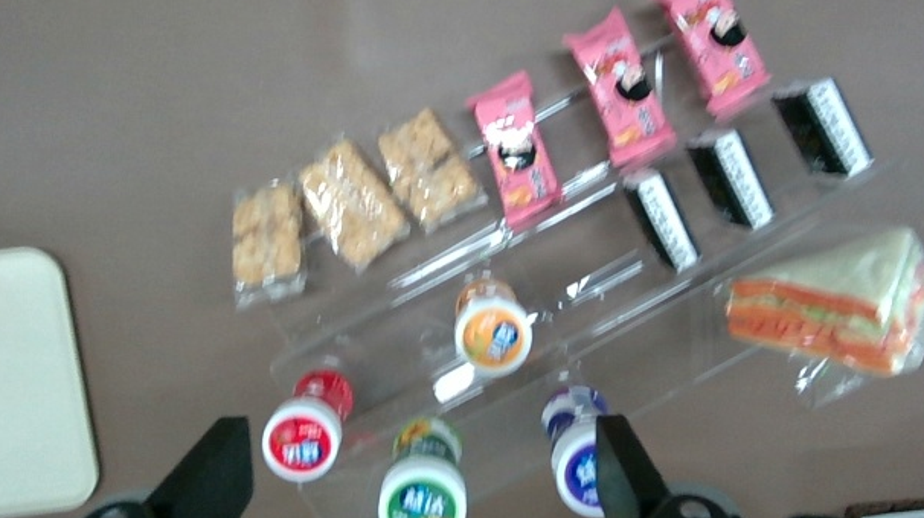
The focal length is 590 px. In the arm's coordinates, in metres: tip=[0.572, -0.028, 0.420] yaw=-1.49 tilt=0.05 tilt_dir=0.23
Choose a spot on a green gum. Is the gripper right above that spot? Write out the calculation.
Green gum: pixel (424, 502)
Going straight down, the gripper lands at: (462, 242)
Offset right in the picture ~ -0.021 m
Offset up in the picture ~ -0.136 m
Picture right, in the arm's axes = (cos(yaw), sin(yaw)) = (cos(-1.49), sin(-1.49)) = (0.081, -0.997)
Picture up, in the arm's axes = (-sin(yaw), cos(yaw)) = (0.997, 0.081)
Move = offset right * picture right + offset up * picture up = -0.021 * (0.081, -0.997) + (-0.136) * (0.997, 0.081) = (-0.137, 0.010) m
Target = tip + move = (0.572, -0.028) + (-0.137, 0.010) = (0.435, -0.018) m
Distance to move = sqrt((-0.137)**2 + 0.010**2) = 0.137 m
Lined up (within 0.02 m)? 0.137 >= 0.02, so no
